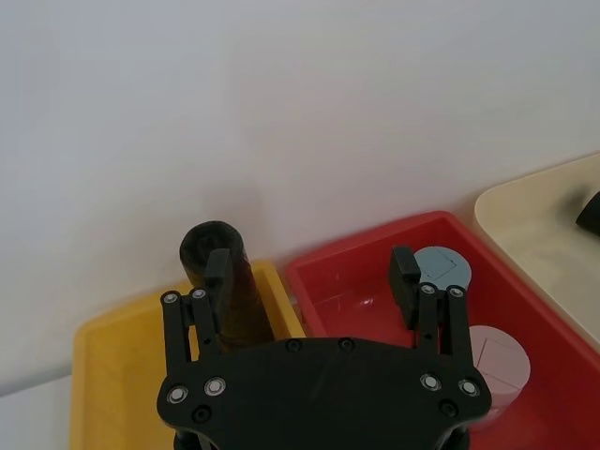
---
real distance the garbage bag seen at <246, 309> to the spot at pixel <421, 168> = 20 centimeters
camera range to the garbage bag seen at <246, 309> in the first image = 28 centimeters
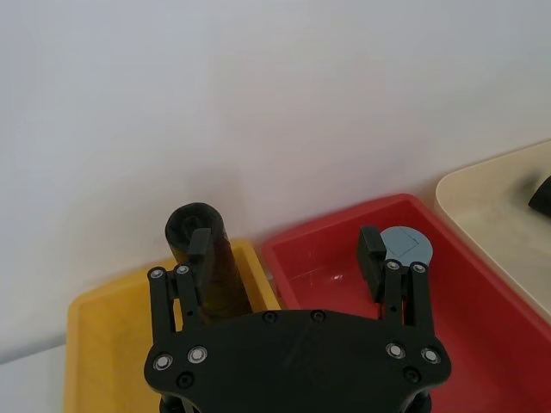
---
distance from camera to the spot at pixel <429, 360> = 9 centimeters
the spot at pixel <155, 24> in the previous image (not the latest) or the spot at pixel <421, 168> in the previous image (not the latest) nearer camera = the spot at pixel <155, 24> in the previous image (not the latest)
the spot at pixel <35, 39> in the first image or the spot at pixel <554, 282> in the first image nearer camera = the spot at pixel <35, 39> in the first image
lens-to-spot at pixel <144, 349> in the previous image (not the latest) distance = 36 centimeters
